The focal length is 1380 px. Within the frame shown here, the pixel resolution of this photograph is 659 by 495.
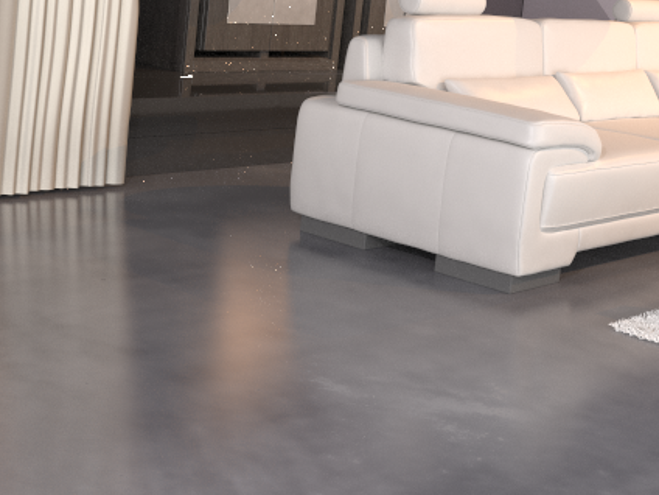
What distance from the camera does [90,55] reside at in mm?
4784

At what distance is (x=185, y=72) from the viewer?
20.3 ft

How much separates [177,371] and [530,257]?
137 centimetres

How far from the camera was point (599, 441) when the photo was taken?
9.89 ft

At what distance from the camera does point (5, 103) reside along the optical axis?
4.56 m

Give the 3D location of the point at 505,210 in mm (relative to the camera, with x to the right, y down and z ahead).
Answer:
(522, -109, 4082)

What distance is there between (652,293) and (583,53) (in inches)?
53.6

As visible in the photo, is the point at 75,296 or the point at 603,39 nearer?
the point at 75,296

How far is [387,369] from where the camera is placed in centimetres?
333

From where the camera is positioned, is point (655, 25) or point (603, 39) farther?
point (655, 25)

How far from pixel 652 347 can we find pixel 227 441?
1.44 meters

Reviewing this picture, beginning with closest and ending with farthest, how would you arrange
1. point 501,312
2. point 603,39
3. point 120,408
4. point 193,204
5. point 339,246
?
1. point 120,408
2. point 501,312
3. point 339,246
4. point 193,204
5. point 603,39

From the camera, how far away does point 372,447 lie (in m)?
2.84

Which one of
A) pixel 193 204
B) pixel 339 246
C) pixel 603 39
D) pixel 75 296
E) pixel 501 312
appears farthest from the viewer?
pixel 603 39

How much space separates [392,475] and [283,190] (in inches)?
106

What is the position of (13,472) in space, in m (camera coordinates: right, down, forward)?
(-0.57, 0.40, 2.54)

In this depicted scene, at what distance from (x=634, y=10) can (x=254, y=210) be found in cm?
205

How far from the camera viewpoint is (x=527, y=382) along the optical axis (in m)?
3.36

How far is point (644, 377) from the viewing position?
137 inches

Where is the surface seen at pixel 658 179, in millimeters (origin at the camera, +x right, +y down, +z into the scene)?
(1102, -227, 4607)

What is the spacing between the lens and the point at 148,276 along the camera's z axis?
3.91m

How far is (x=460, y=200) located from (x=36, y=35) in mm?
1543
